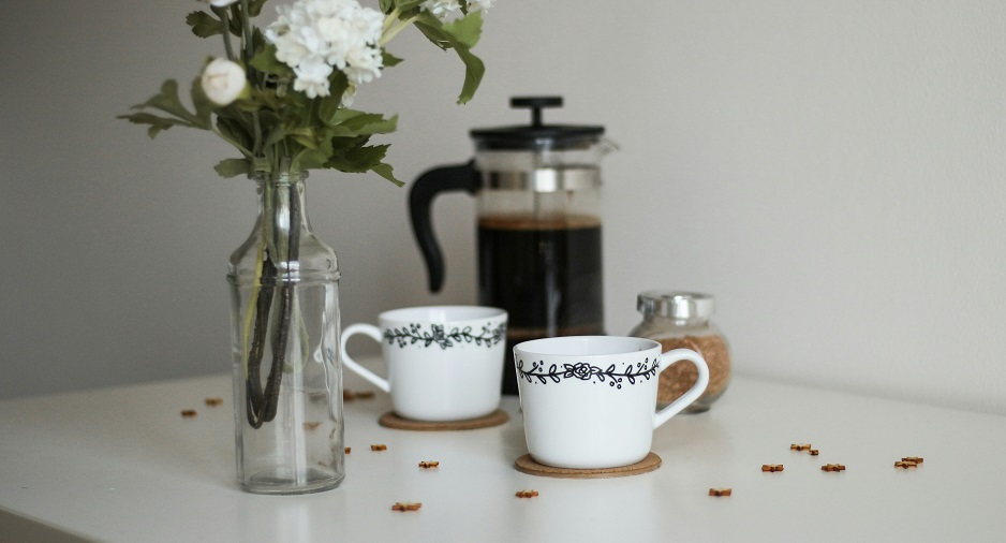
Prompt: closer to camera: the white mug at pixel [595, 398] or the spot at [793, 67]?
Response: The white mug at pixel [595, 398].

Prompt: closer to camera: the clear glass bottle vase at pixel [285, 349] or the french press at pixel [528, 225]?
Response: The clear glass bottle vase.

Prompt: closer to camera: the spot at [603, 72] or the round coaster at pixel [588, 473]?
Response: The round coaster at pixel [588, 473].

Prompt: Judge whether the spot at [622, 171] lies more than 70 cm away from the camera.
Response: Yes.

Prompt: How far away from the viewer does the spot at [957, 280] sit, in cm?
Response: Approximately 125.4 cm.

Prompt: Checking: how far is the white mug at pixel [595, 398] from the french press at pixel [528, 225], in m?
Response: Approximately 0.301 m.

